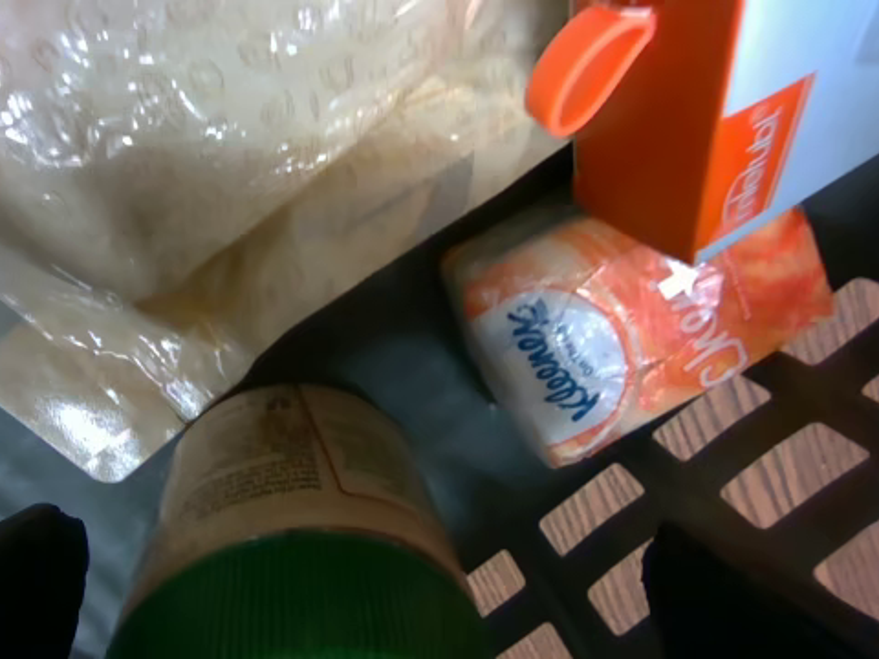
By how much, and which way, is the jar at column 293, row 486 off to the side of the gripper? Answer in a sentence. The TCP must translate sideways to align with the jar at column 293, row 486, by 1.0 centimetres to the left.
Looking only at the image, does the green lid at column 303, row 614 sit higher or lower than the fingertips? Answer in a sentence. The green lid at column 303, row 614 is lower in the image.
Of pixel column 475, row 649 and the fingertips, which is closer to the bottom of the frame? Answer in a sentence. Pixel column 475, row 649 is closer to the bottom edge than the fingertips.
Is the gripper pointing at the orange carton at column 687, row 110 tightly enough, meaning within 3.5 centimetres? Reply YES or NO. NO
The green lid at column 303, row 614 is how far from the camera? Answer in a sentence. The depth of the green lid at column 303, row 614 is 7.3 centimetres.
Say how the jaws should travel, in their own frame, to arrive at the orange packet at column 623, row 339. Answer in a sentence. Measured from the fingertips in the gripper frame, the orange packet at column 623, row 339 lies 5.5 centimetres to the right, 1.7 centimetres up and 3.9 centimetres forward.
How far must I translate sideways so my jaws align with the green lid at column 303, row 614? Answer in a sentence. The lateral offset of the green lid at column 303, row 614 from the gripper fingertips is 0.6 centimetres to the left.
